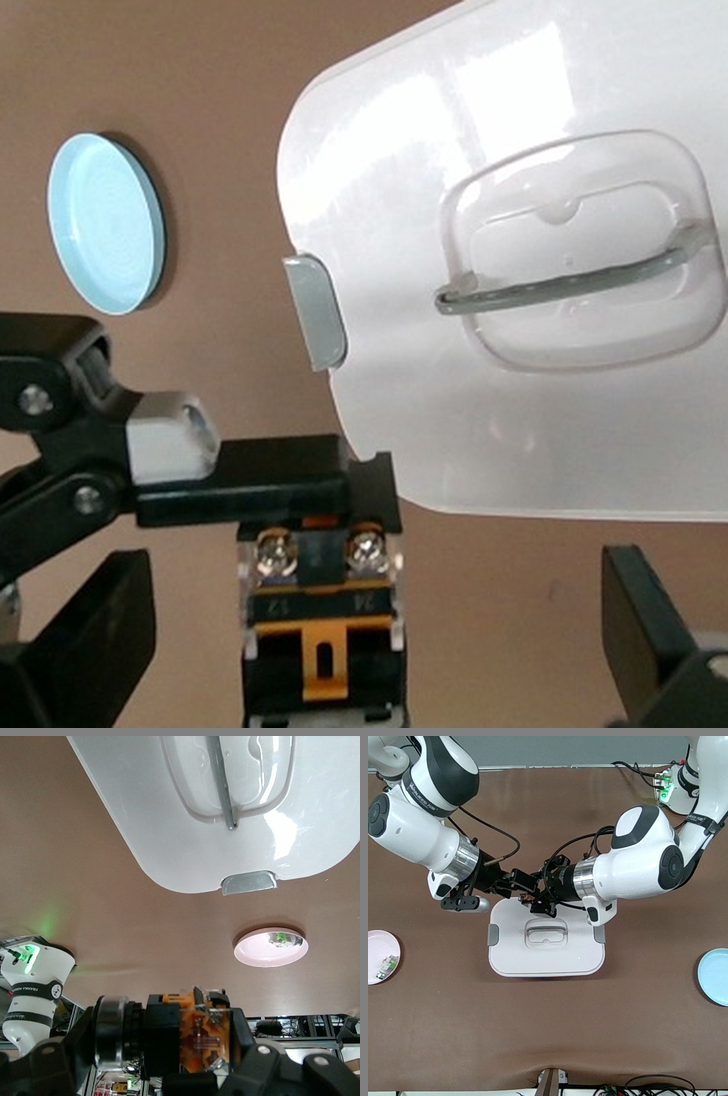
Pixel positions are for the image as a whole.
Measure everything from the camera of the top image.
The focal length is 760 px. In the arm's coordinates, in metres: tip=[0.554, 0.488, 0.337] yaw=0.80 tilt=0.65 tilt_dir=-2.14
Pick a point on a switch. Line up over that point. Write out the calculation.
Switch: at (315, 636)
Going straight down, the gripper lands at: (376, 561)
Offset right in the image ≈ 0.003 m
Offset up in the image ≈ -0.004 m
Image right, in the arm's axes = (cos(yaw), sin(yaw)) = (cos(0.80), sin(0.80)) = (0.697, 0.717)
Image up, in the arm's axes = (-sin(yaw), cos(yaw)) = (-0.717, 0.697)
Move = offset right × image right + offset up × image up = 0.003 × (0.697, 0.717) + (-0.004) × (-0.717, 0.697) = (0.005, -0.001) m
Goal = tip + move = (0.554, 0.488) + (0.005, -0.001) = (0.559, 0.487) m
Distance to move = √(0.005² + (-0.001)²) = 0.005 m
Lined up before moving (within 0.02 m)? 0.005 < 0.02, so yes
